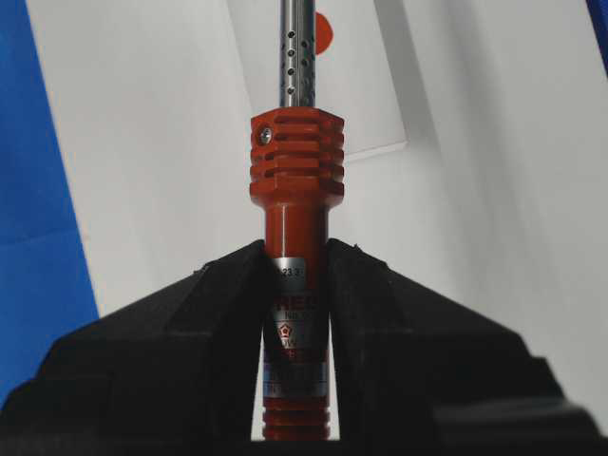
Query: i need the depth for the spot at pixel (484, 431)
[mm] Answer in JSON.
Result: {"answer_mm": 67}
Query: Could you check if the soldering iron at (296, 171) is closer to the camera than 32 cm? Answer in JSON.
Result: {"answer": true}
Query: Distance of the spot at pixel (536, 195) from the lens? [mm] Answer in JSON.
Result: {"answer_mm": 242}
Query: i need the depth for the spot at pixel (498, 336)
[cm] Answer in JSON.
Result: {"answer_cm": 8.5}
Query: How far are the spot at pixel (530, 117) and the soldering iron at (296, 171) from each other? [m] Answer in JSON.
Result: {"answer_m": 0.134}
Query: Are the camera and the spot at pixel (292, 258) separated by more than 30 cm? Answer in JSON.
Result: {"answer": false}
